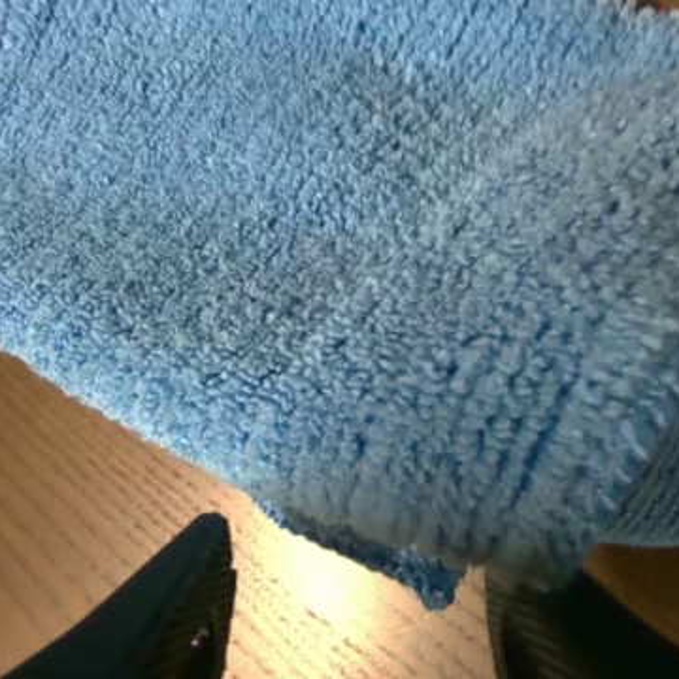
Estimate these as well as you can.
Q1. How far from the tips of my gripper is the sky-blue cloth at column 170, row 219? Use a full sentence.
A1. From the fingertips, the distance to the sky-blue cloth at column 170, row 219 comes to 64 millimeters.

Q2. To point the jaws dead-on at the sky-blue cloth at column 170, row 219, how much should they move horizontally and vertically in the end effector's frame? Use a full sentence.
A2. It's 31 millimeters left and 46 millimeters up in the gripper's frame.

